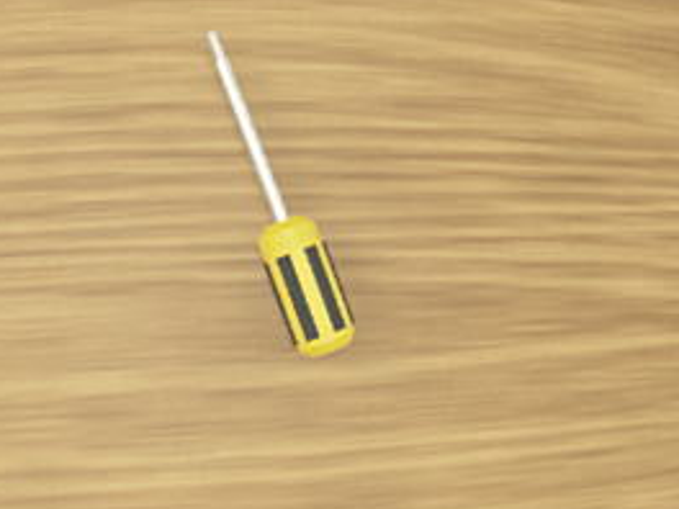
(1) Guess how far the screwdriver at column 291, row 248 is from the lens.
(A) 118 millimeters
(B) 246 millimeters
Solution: B
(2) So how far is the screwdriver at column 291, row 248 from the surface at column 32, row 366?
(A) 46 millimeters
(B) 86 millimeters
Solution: B
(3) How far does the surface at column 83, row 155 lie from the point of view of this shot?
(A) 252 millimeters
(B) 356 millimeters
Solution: A
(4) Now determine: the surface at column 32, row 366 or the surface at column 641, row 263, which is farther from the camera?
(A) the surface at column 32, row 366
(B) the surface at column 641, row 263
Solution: B
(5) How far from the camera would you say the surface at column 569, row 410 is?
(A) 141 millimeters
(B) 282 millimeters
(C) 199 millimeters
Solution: B
